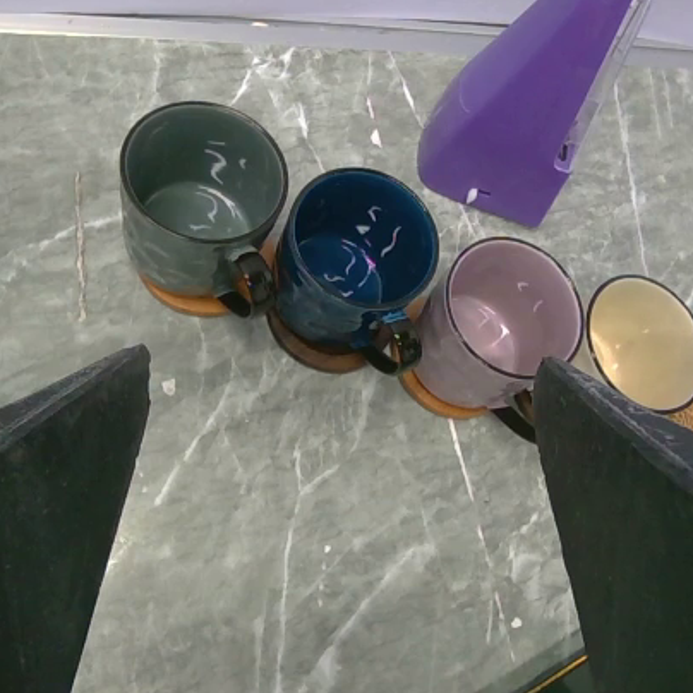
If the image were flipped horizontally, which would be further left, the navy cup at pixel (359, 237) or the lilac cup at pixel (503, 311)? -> The lilac cup.
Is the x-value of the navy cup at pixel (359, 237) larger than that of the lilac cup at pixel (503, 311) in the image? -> No.
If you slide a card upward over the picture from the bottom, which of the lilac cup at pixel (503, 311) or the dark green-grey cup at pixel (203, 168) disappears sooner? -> The lilac cup.
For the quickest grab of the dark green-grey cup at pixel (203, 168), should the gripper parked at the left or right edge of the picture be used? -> Left.
